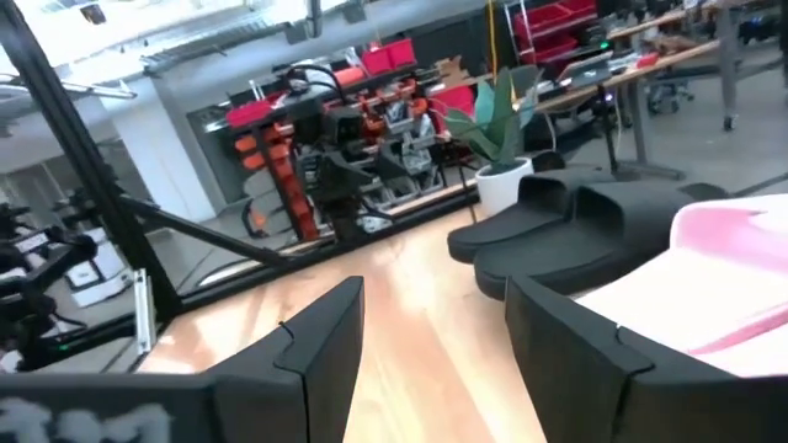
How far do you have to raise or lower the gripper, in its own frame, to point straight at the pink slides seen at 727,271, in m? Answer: Down by 0.065 m.
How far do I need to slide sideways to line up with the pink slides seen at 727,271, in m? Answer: Right by 0.209 m.
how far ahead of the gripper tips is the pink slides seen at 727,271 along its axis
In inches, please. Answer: ~5.4 in.
